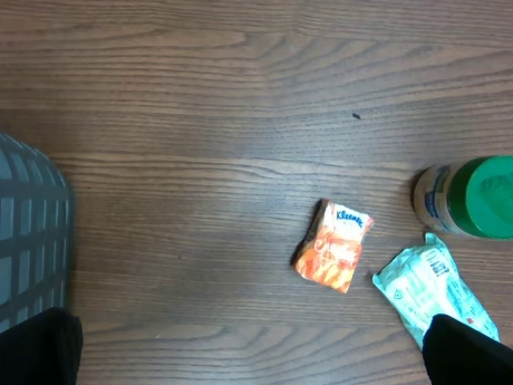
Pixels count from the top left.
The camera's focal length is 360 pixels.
> Knock the orange tissue pack into the green-lidded jar: which way does the green-lidded jar go on camera, right or left?
right
> So that the arms' paths don't cross, which object should the right-hand arm in the image handle, the green-lidded jar or the orange tissue pack?
the green-lidded jar
